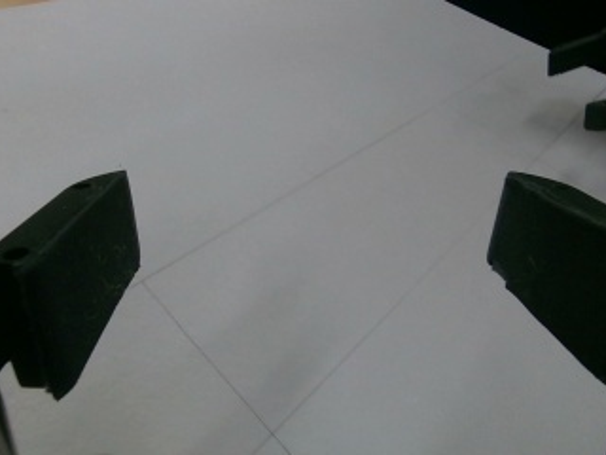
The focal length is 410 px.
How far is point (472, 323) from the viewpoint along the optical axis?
0.220m

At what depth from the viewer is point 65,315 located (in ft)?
0.226

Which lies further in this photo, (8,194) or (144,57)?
(144,57)

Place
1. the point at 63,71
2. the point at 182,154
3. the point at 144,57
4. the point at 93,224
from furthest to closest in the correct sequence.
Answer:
the point at 144,57 → the point at 63,71 → the point at 182,154 → the point at 93,224

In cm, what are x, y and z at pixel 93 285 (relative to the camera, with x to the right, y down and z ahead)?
(-4.0, 1.1, 7.8)

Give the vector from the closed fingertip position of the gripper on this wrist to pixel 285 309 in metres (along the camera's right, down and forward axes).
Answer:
(-0.010, 0.045, 0.094)

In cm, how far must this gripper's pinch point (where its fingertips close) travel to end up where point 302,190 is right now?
15.3

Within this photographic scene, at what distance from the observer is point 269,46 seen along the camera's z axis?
381 millimetres

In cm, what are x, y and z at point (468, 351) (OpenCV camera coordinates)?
(8.3, 6.2, 20.8)

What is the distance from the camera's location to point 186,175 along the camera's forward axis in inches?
9.82

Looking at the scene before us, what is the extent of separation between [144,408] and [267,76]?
0.890 ft

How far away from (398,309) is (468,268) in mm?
60

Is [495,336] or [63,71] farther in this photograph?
[63,71]

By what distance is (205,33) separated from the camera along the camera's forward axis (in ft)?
1.228

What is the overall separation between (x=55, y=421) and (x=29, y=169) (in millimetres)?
146

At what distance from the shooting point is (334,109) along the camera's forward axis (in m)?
0.331

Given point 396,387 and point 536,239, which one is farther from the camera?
point 396,387

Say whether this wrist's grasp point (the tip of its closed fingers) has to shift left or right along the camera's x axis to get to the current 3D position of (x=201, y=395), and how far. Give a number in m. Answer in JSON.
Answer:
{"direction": "left", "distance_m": 0.043}

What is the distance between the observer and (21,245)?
6.4 cm

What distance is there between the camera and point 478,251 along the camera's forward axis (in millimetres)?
257

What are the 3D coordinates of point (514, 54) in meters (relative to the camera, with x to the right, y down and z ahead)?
(0.248, -0.204, 0.490)

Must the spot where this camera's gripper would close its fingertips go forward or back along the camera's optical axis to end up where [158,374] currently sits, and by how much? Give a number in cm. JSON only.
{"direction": "forward", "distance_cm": 6.2}

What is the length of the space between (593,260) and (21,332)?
0.312ft

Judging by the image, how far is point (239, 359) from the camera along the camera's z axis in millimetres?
181

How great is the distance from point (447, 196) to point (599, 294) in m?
0.225

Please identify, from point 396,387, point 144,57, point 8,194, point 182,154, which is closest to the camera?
point 396,387

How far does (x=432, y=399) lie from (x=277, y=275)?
93mm
